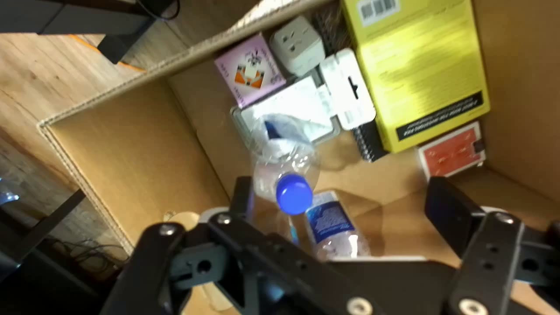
1. Suppose a bug flipped the camera feed horizontally. Would the yellow pack then show up to the right or left of the cap located at (294,193)?
Left
2. If this photo were rotated 90 degrees clockwise, would the cap located at (294,193) be above or below the yellow pack?
Above
3. If someone looks at this photo as it is, which side, right or left, should they search for the small red packet located at (453,152)?
Right
